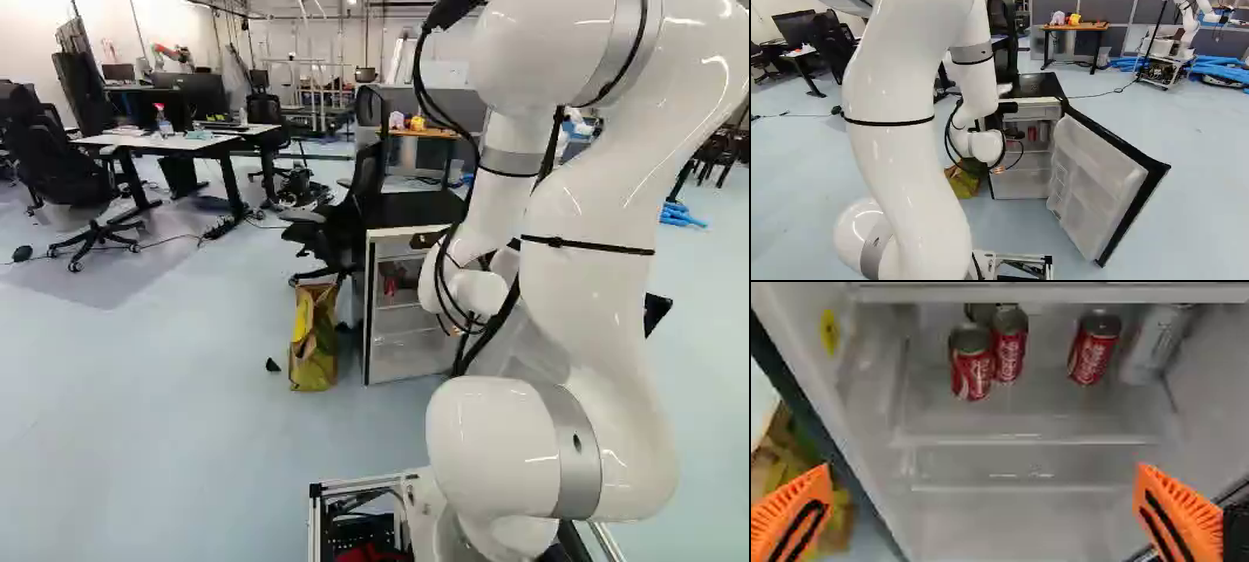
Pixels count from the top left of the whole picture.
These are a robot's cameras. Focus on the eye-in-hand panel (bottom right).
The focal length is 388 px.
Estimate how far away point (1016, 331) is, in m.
0.496
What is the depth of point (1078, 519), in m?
0.845
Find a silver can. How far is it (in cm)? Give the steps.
Location: (1153, 342)
Edges: (1137, 333), (1173, 352)
Apparent span = √((1173 - 1137)² + (352 - 333)²) = 41 px
True span ≈ 5.5 cm
Distance = focal length · true span / apparent span = 388 · 5.5 / 41 = 52.0 cm
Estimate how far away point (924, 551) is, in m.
0.781
